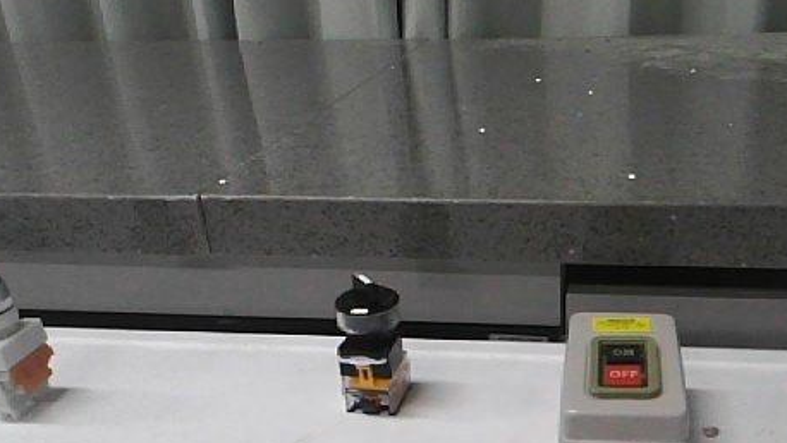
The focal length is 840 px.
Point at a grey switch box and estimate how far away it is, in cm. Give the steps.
Position in the image: (624, 438)
Edge pixels: (563, 404), (687, 407)
Apparent size = √((687 - 563)² + (407 - 404)²) = 124 px
Actual size ≈ 5.5 cm
Distance from the camera = focal length · actual size / apparent size = 840 · 5.5 / 124 = 37.3 cm
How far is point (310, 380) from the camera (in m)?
0.509
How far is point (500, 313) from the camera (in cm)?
54.4
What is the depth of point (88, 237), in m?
0.541
